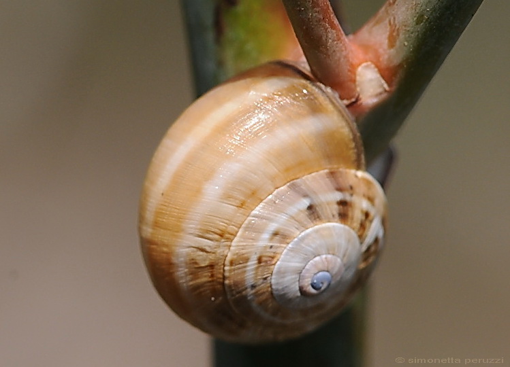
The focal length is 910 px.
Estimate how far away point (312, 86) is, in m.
0.053
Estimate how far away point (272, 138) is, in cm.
5.1
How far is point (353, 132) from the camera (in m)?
0.053
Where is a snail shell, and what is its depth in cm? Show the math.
Position in the image: (261, 208)
Edge pixels: (237, 341), (286, 64)
Apparent size = √((286 − 237)² + (341 − 64)²) = 281 px
Actual size ≈ 1.6 cm
Distance = focal length × actual size ÷ apparent size = 910 × 1.6 ÷ 281 = 5.2 cm
